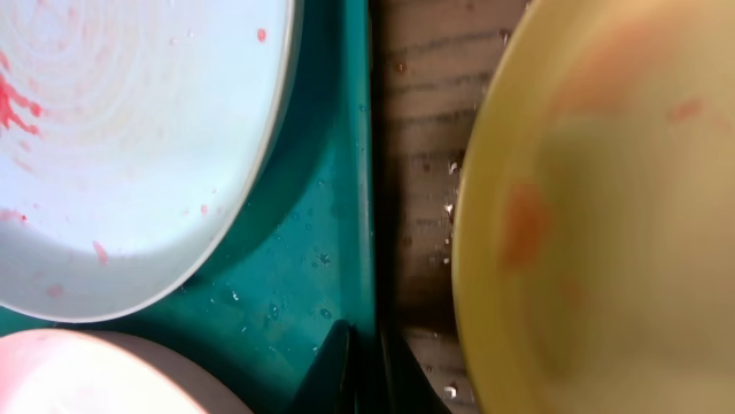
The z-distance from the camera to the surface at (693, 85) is 7.3 centimeters.
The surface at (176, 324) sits 12.0 centimeters from the camera.
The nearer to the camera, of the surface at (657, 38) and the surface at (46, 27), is the surface at (657, 38).
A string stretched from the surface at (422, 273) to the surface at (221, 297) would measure 6.2 centimeters.
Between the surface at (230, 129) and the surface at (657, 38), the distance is 10.0 centimeters.
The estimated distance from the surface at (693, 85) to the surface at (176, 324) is 14.8 centimeters.
